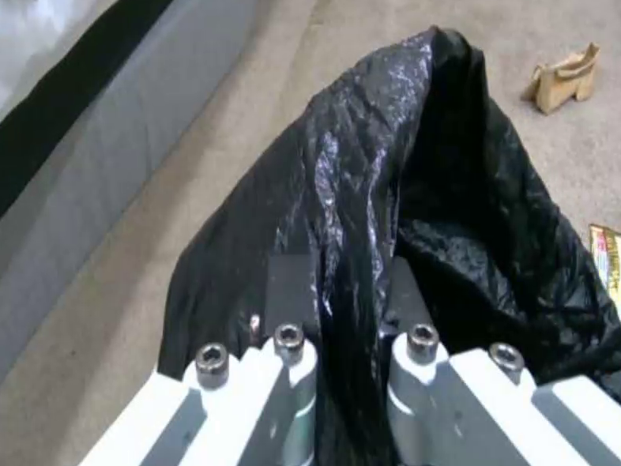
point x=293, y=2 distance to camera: 1070 millimetres
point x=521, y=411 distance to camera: 69 millimetres
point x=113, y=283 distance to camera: 564 millimetres
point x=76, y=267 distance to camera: 556 millimetres
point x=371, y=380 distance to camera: 100 millimetres
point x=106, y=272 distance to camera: 575 millimetres
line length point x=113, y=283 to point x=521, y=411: 599 millimetres
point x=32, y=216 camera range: 455 millimetres
